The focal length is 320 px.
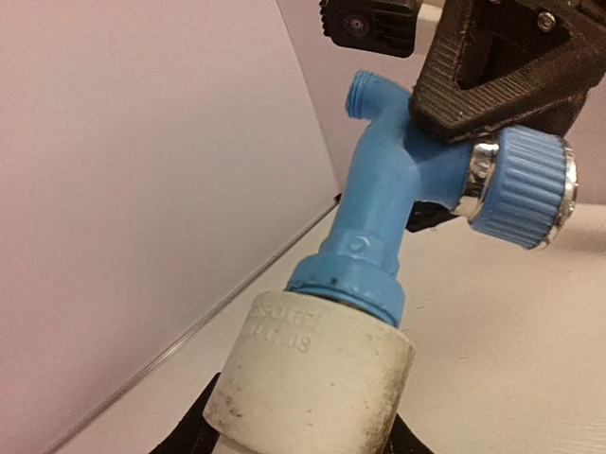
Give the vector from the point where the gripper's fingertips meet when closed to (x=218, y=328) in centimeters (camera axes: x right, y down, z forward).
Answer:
(-14.4, 14.9, 47.6)

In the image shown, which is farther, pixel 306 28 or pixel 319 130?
pixel 319 130

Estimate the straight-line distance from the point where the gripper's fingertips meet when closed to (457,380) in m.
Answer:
0.32

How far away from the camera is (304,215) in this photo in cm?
82.0

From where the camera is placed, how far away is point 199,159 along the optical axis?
1.995 feet

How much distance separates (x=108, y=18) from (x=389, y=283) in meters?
0.65

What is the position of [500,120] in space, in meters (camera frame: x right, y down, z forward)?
(0.055, -0.027, 0.071)

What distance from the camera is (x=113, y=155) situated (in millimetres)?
486

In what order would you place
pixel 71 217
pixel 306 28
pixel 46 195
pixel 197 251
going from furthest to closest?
pixel 306 28, pixel 197 251, pixel 71 217, pixel 46 195

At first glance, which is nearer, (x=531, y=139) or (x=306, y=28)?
(x=531, y=139)

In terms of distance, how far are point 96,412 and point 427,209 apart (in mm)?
641

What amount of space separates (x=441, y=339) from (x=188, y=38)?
2.290 feet

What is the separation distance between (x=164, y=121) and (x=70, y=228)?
0.845ft

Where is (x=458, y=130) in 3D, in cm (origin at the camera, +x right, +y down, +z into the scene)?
(4.2, -2.3, 7.3)

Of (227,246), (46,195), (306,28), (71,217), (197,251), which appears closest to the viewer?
(46,195)

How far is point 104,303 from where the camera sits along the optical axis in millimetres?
479

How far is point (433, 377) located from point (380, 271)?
34.4cm

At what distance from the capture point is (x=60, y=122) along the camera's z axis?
41.4 cm

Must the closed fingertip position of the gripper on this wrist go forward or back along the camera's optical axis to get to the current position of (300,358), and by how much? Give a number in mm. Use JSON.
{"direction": "back", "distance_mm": 38}

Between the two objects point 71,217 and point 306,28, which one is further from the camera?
point 306,28

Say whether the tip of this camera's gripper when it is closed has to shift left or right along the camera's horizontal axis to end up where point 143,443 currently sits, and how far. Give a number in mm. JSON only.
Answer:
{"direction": "left", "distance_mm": 226}

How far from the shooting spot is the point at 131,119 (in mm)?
504

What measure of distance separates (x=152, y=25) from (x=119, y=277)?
48.2 cm

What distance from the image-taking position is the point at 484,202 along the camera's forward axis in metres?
0.08

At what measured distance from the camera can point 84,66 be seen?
430 millimetres

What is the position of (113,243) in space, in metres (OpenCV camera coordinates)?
(-0.311, 0.038, 0.493)

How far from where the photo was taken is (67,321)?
0.43 metres
